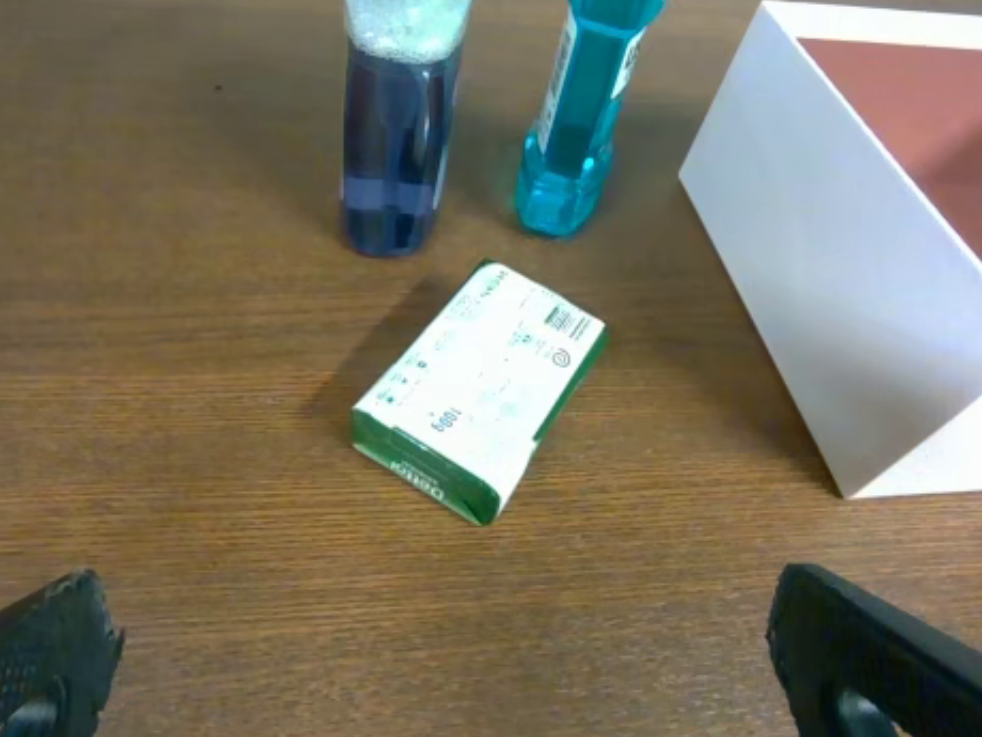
[request] How wide is the green-white box at column 477, row 387, for grasping purposes?
[reply] The green-white box at column 477, row 387 is roughly 54 mm across.
[request] What's the camera's distance to the green-white box at column 477, row 387?
[reply] The distance from the camera to the green-white box at column 477, row 387 is 233 mm.
